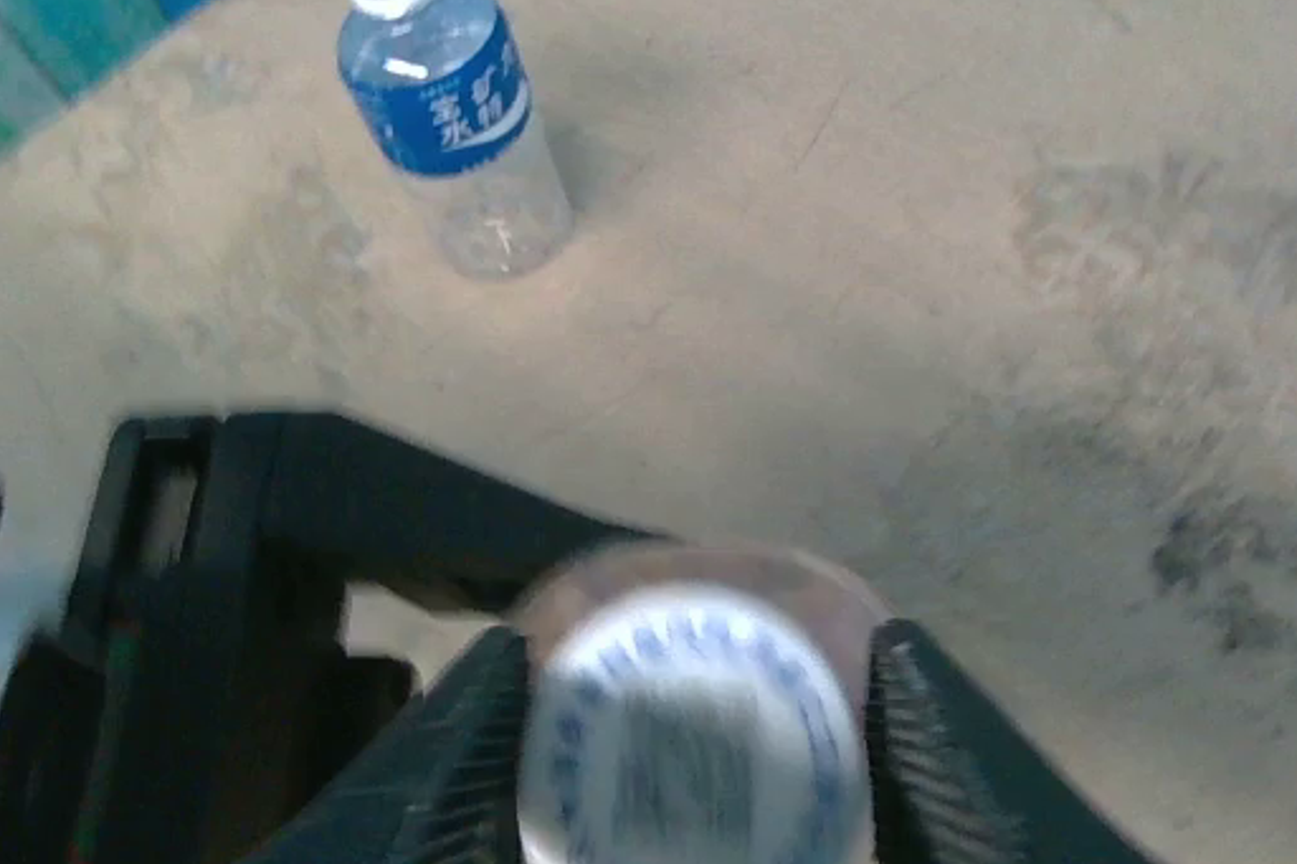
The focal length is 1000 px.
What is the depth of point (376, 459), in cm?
14.2
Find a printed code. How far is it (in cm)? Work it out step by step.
Location: (682, 781)
Endpoints: (620, 766), (754, 776)
Apparent size = sqrt((754 - 620)^2 + (776 - 766)^2) = 134 px
Real size ≈ 1.1 cm
Distance from the camera = focal length * real size / apparent size = 1000 * 1.1 / 134 = 8.2 cm
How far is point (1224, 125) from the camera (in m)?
0.436
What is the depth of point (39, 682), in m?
0.078
